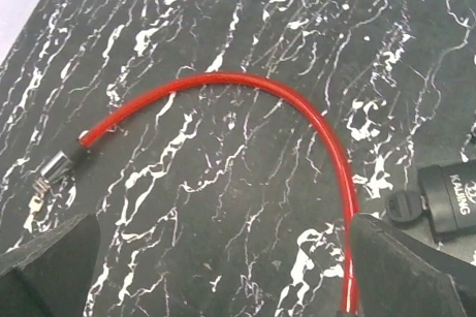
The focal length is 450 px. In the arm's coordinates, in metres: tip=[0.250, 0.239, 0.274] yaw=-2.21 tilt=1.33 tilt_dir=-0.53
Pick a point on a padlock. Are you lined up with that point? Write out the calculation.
Padlock: at (463, 198)
Going straight down, the gripper lands at: (361, 310)
Error right in the picture ≈ 0.091 m
Error up in the picture ≈ 0.071 m
Picture right, in the arm's axes = (cos(yaw), sin(yaw)) = (cos(-2.21), sin(-2.21)) = (-0.597, -0.803)
Picture up, in the arm's axes = (-sin(yaw), cos(yaw)) = (0.803, -0.597)
Move = error right × picture right + error up × picture up = 0.091 × (-0.597, -0.803) + 0.071 × (0.803, -0.597) = (0.003, -0.115) m
New position = tip + move = (0.250, 0.239) + (0.003, -0.115) = (0.253, 0.124) m
Distance to move = √(0.003² + (-0.115)²) = 0.115 m
Lined up (within 0.02 m)? 0.115 ≥ 0.02, so no
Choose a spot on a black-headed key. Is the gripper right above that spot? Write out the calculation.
Black-headed key: at (403, 209)
Going straight down, the gripper lands at: (361, 310)
Error right in the picture ≈ 0.047 m
Error up in the picture ≈ 0.072 m
Picture right, in the arm's axes = (cos(yaw), sin(yaw)) = (cos(-2.21), sin(-2.21)) = (-0.597, -0.803)
Picture up, in the arm's axes = (-sin(yaw), cos(yaw)) = (0.803, -0.597)
Move = error right × picture right + error up × picture up = 0.047 × (-0.597, -0.803) + 0.072 × (0.803, -0.597) = (0.030, -0.081) m
New position = tip + move = (0.250, 0.239) + (0.030, -0.081) = (0.280, 0.158) m
Distance to move = √(0.030² + (-0.081)²) = 0.086 m
Lined up (within 0.02 m)? 0.086 ≥ 0.02, so no
